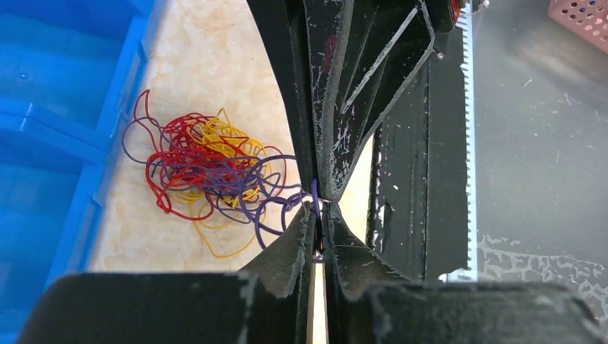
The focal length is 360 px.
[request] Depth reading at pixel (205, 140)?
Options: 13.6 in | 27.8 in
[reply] 13.6 in
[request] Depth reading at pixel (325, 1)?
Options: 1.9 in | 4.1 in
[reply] 4.1 in
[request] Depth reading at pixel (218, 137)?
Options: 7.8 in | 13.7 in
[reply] 13.7 in
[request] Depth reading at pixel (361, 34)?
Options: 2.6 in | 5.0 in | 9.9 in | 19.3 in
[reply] 5.0 in
